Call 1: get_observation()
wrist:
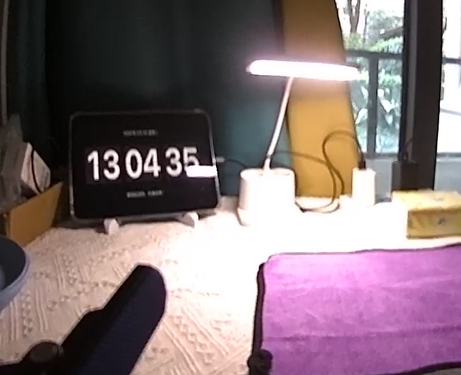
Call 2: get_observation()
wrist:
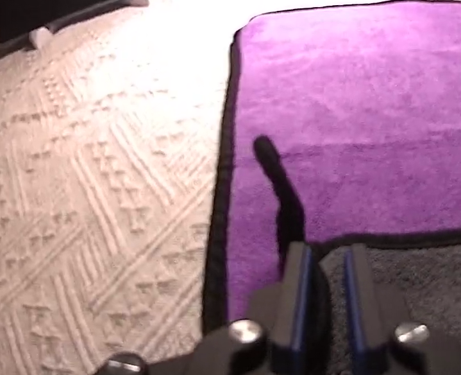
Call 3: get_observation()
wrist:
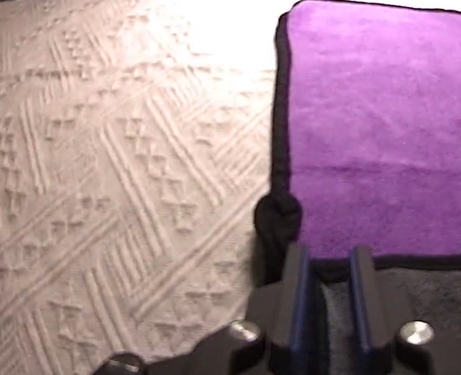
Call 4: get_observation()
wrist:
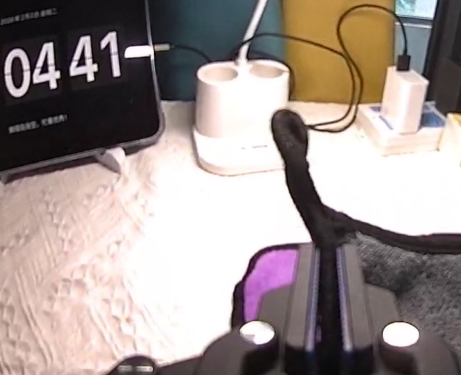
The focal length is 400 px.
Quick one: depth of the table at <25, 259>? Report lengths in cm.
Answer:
27.3
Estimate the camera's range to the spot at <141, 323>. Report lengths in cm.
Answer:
23.5
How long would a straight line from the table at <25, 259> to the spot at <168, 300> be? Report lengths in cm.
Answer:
12.3
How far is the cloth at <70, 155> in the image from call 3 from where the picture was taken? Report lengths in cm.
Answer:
20.1
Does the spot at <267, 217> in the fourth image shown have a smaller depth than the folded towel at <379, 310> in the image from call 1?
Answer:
Yes.
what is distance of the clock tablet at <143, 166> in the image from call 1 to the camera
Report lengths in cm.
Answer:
64.4
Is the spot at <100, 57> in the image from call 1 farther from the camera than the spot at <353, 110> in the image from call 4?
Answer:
Yes.
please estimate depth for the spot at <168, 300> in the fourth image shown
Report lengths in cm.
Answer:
25.0
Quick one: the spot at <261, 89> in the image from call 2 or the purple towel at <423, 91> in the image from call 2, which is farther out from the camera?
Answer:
spot at <261, 89> in the image from call 2
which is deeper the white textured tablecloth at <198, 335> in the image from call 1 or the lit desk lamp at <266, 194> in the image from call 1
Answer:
lit desk lamp
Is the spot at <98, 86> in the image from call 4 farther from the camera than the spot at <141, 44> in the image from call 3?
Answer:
Yes.
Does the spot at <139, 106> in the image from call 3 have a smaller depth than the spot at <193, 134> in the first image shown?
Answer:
Yes.
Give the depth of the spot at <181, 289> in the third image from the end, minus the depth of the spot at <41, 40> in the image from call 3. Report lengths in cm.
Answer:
-13.3
